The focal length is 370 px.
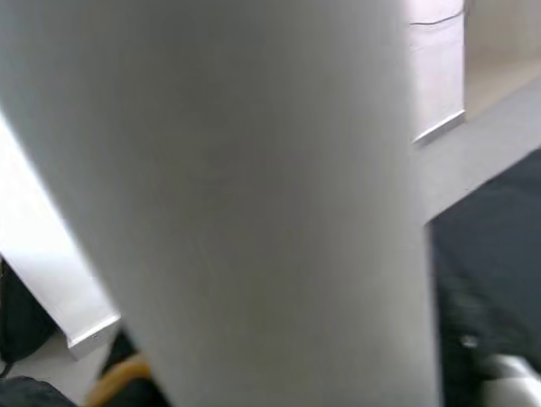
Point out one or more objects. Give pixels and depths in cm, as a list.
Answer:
- leg (248, 214): 5.2 cm

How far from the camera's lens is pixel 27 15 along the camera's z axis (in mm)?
45

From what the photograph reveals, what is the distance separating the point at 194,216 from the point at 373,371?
0.042 meters

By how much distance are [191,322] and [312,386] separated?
24mm

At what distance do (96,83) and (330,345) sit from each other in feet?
0.174

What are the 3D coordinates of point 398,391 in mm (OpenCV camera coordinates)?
(24, 35, 67)

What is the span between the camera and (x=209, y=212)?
2.08 inches

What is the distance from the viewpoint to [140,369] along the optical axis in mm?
67

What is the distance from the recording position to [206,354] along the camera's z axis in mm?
63

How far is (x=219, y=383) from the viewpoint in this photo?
0.214ft

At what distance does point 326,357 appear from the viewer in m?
0.062

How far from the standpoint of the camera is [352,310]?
0.059m

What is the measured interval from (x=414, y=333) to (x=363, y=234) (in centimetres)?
2.4

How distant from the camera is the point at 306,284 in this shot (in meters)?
0.056

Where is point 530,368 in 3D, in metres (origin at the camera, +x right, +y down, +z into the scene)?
(0.045, 0.028, 0.063)
